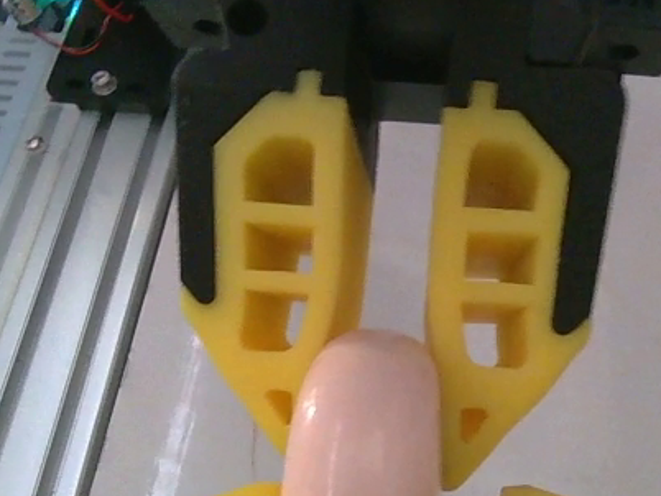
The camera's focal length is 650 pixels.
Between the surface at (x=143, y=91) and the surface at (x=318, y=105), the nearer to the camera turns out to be the surface at (x=318, y=105).
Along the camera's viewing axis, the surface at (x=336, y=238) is 9.9 cm out.
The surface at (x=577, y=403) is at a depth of 27.6 cm.
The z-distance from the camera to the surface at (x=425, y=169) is 34.1 cm.
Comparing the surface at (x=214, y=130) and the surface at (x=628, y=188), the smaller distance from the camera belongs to the surface at (x=214, y=130).
